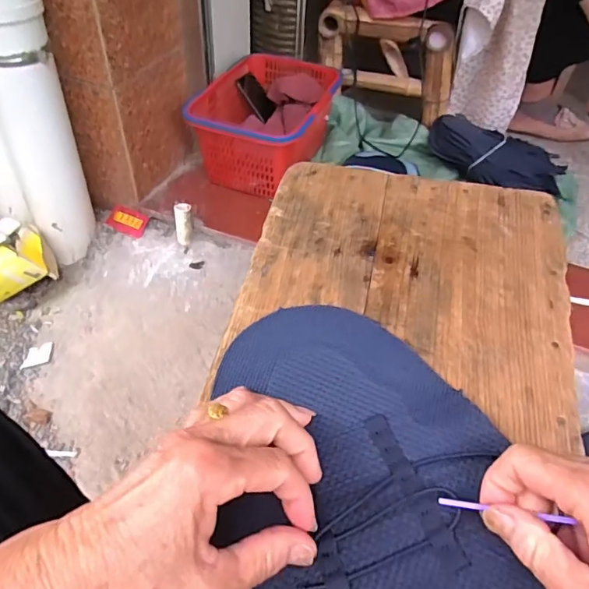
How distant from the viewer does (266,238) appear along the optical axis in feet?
1.361

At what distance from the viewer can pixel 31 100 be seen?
0.785 metres

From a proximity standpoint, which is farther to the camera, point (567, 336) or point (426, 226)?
point (426, 226)

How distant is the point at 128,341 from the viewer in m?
0.874

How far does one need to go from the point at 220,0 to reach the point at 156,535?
3.939 feet

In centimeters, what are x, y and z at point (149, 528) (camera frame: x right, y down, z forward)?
(-6.4, 10.3, 21.8)

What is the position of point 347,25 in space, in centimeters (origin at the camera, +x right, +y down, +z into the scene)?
(11.2, -56.7, 104.8)

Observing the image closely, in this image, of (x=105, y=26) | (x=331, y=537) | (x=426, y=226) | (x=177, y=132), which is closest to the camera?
(x=331, y=537)

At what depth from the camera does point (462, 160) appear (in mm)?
1055

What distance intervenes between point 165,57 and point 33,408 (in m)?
0.677

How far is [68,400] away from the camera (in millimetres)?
828

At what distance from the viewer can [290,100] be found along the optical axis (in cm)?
109.7

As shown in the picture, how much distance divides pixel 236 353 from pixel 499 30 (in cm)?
98.3

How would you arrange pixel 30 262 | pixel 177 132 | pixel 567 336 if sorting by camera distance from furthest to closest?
pixel 177 132, pixel 30 262, pixel 567 336

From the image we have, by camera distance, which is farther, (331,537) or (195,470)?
(331,537)

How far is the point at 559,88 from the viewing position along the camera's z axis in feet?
4.235

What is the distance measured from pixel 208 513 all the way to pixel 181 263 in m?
0.761

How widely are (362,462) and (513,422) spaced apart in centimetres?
10.0

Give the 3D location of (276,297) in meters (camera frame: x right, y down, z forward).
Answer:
(-0.013, 0.002, 0.377)

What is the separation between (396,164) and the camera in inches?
42.24

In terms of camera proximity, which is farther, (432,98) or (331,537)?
(432,98)

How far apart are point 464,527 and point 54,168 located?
870 mm

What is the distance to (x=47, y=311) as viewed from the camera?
94.3 cm
